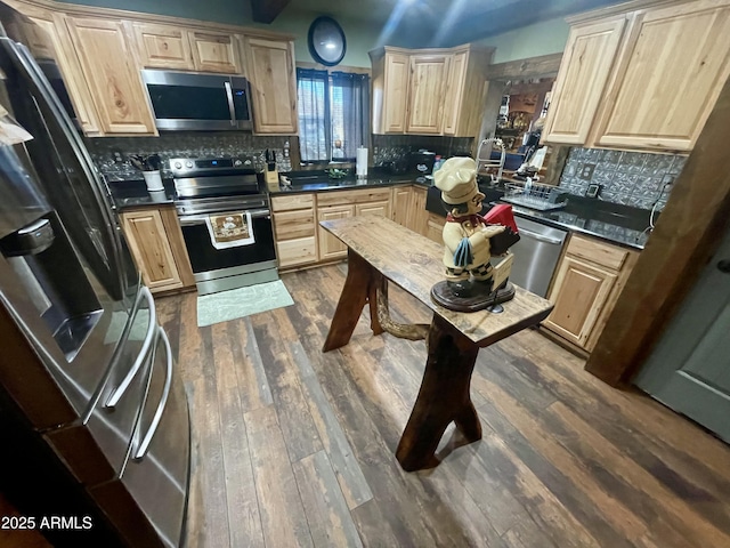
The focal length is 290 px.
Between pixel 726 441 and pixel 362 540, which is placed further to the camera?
pixel 726 441

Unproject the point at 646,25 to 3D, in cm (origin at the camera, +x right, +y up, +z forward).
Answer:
(167, 147, 172)

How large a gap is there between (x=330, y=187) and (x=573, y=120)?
2095mm

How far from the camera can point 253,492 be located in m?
1.34

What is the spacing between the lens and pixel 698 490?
1.38 meters

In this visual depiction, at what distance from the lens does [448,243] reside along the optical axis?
3.43 ft

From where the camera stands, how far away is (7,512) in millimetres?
831

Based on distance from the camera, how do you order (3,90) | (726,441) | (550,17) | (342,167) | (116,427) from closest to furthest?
1. (3,90)
2. (116,427)
3. (726,441)
4. (550,17)
5. (342,167)

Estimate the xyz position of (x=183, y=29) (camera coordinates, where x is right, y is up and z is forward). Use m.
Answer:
(-1.44, 1.93, 2.28)

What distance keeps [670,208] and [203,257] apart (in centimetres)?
333

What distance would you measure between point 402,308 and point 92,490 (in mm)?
2211

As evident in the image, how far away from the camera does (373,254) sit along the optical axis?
60.0 inches

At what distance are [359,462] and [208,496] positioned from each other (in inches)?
27.9

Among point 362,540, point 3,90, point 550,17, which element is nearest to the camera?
point 3,90

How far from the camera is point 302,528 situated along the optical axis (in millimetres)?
1229

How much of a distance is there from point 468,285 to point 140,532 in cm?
134

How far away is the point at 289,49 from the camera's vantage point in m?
2.65

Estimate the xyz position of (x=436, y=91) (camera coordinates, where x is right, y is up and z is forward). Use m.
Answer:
(0.78, 1.98, 3.15)

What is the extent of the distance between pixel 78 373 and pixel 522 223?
2.57m

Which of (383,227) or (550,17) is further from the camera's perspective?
(550,17)

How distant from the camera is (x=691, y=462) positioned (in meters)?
1.50

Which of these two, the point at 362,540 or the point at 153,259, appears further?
the point at 153,259

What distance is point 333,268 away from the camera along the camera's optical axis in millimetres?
3391
